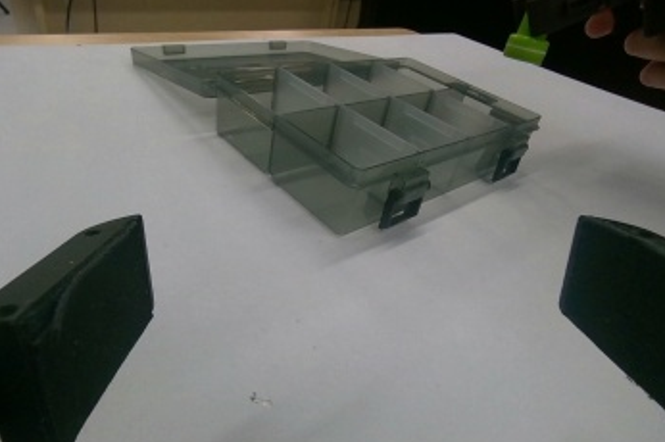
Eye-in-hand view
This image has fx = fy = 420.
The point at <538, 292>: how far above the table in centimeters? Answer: 0.0 cm
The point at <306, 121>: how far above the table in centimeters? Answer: 3.6 cm
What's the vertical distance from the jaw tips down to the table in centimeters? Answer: 6.8 cm
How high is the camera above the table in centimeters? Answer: 13.6 cm
